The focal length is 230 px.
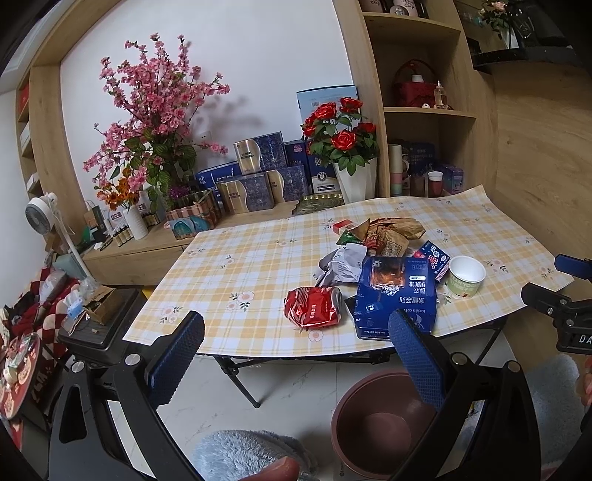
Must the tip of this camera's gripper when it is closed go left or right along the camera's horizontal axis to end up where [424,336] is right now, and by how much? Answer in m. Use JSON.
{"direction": "right", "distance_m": 0.055}

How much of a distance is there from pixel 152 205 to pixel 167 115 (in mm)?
541

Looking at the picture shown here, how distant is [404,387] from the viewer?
1.396 ft

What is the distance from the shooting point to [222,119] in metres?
1.00

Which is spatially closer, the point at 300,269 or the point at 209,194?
the point at 300,269

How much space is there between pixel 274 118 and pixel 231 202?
461mm

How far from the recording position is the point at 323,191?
106.3 centimetres

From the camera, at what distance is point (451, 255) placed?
1.542 ft

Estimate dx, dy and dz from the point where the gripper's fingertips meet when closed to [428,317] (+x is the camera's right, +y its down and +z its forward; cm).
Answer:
(21.7, 8.0, 18.0)

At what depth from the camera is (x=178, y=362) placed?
0.08m

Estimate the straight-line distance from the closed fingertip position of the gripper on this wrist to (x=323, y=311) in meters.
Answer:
0.26

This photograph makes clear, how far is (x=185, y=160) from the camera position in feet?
3.55

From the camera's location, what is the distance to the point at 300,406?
667 millimetres

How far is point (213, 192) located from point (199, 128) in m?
0.40

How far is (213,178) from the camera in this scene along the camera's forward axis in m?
1.07

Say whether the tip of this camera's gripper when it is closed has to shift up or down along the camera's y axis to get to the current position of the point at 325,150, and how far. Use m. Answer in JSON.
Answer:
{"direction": "up", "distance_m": 0.363}

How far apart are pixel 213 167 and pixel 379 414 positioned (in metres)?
1.31

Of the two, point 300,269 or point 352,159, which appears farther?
point 352,159

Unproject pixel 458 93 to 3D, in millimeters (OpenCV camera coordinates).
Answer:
(676, -629, 586)

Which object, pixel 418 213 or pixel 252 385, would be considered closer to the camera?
pixel 418 213

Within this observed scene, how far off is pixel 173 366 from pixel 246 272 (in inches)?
20.17

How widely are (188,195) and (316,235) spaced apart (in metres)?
0.74

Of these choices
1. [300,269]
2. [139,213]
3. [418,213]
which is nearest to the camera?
[300,269]

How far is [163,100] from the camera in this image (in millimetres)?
700

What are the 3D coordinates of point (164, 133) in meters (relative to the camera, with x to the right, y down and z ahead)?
(-0.601, -0.520, 0.833)

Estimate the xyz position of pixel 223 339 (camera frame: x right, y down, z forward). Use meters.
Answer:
(-0.137, 0.180, 0.400)

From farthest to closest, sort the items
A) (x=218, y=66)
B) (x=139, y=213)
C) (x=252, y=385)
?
(x=139, y=213), (x=218, y=66), (x=252, y=385)
